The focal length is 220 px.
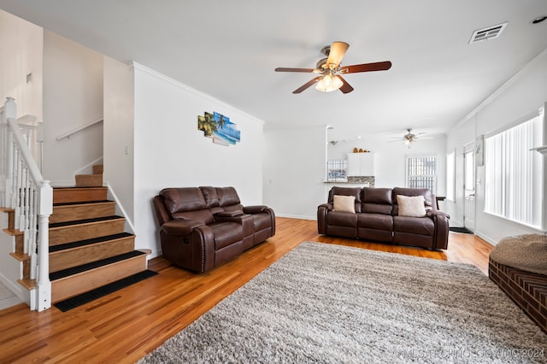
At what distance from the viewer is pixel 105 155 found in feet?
10.8

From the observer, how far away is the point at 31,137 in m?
3.53

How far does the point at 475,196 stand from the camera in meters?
4.55

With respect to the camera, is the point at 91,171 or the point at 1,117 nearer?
the point at 1,117

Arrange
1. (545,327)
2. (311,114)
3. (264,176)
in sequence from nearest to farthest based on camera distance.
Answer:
(545,327), (311,114), (264,176)

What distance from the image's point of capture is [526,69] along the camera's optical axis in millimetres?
2877

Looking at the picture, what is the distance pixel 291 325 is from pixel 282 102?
12.3ft

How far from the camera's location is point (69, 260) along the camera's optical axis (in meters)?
2.22

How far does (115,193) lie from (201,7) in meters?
2.60

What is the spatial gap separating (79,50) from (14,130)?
8.24 ft

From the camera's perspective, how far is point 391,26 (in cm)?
217

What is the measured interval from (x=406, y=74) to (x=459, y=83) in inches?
40.1

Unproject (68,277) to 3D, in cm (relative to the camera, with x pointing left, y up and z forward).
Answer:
(187, -87, 203)

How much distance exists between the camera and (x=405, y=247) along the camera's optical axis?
3.74 meters

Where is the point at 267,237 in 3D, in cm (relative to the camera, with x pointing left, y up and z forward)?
(11, -93, 376)

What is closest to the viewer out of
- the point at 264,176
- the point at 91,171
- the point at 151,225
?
the point at 151,225

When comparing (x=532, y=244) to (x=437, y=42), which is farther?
(x=437, y=42)

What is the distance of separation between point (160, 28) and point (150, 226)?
2.44 metres

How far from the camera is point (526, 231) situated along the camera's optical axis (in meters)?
2.89

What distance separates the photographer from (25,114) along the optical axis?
3.81 m

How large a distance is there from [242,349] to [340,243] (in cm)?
286

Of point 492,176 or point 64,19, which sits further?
point 492,176

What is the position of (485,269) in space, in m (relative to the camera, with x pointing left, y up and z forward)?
(-2.64, -1.09, 2.78)
